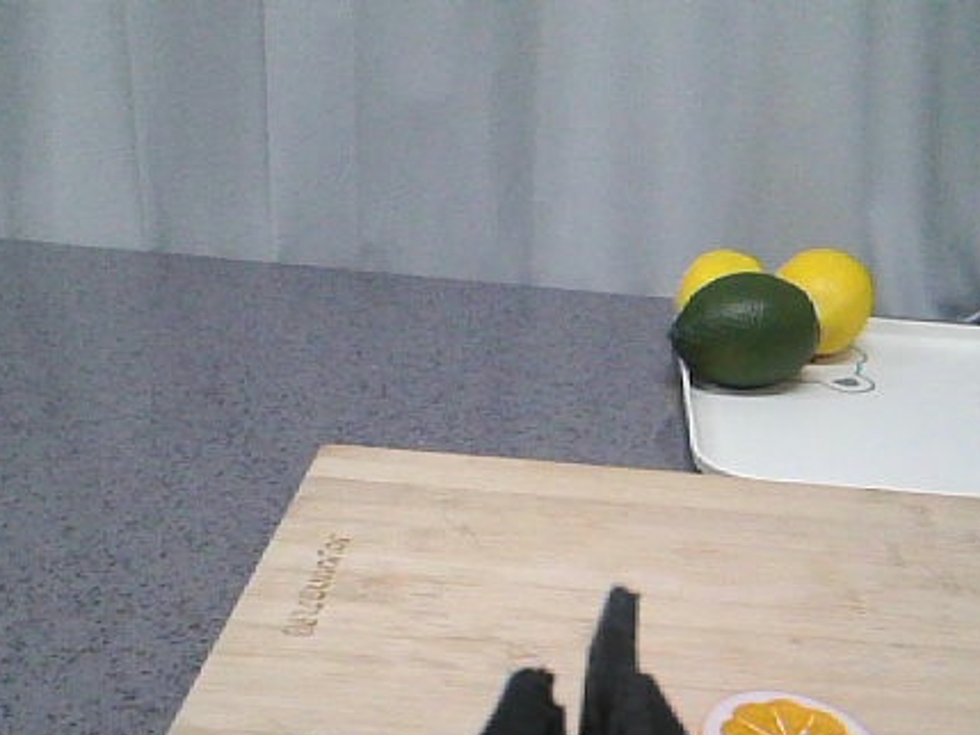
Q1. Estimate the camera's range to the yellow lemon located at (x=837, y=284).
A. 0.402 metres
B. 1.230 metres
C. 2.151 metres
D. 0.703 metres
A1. D

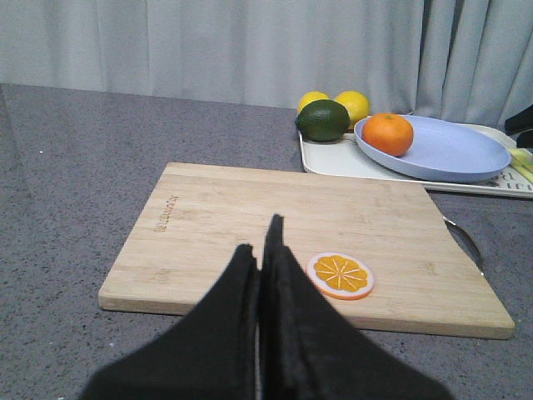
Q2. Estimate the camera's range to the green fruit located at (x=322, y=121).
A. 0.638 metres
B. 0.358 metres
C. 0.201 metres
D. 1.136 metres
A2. A

